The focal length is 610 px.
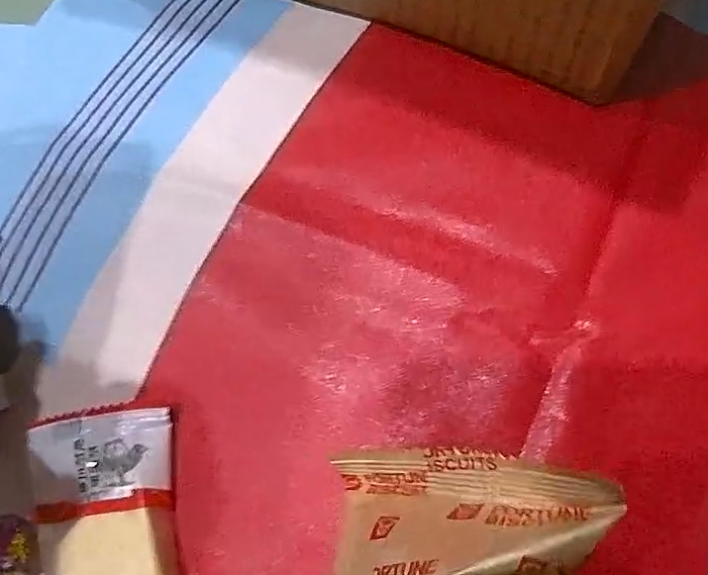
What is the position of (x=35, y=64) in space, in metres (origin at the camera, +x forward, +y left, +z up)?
(0.209, 0.129, 0.094)

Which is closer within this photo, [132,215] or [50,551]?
[50,551]

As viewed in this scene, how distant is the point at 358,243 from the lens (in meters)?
0.164

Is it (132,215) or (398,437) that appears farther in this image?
(132,215)

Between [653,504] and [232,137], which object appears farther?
[232,137]

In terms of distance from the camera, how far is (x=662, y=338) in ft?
0.485

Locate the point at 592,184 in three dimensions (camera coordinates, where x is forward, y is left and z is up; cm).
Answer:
(16.7, -6.7, 3.2)

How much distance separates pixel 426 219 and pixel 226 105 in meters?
0.076

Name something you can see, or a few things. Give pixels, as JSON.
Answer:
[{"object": "red-edged clear packet", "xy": [113, 529]}]

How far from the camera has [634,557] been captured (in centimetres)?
12.7

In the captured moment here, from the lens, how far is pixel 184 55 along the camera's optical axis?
19.9 cm

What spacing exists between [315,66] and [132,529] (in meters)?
0.145

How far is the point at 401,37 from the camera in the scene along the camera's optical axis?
0.633 feet

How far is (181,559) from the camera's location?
13.7 cm

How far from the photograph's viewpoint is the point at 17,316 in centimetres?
16.7

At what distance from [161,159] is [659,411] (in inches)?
6.33

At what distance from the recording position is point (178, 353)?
0.157m

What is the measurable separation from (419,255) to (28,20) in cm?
20.8
